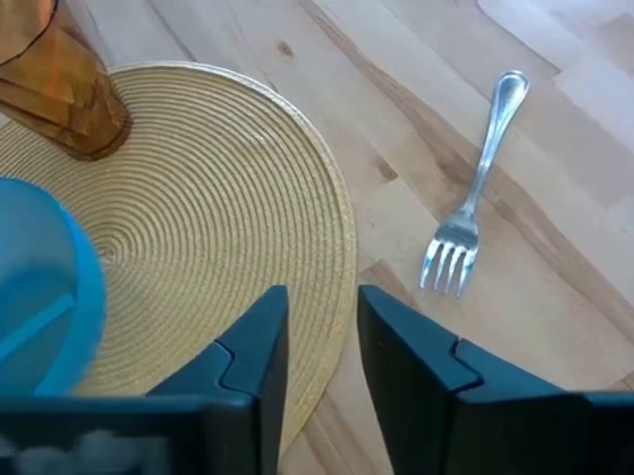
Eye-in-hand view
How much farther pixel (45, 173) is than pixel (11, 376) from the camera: 6.5 centimeters.
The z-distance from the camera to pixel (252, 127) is 33.0 centimeters.
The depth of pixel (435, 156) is 30.6 centimeters.
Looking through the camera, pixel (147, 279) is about 29.4 centimeters away.
